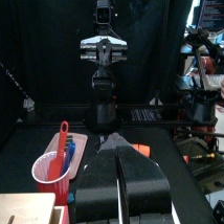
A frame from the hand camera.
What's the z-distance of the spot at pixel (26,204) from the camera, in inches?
roughly 11.6 in
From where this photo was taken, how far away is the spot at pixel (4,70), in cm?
roughly 66.9 cm
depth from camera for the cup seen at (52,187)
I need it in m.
roughly 0.346 m
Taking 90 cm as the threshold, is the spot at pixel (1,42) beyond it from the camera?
no
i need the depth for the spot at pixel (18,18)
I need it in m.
roughly 0.736 m
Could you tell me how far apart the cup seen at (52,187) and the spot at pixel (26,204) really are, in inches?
roughly 2.3 in
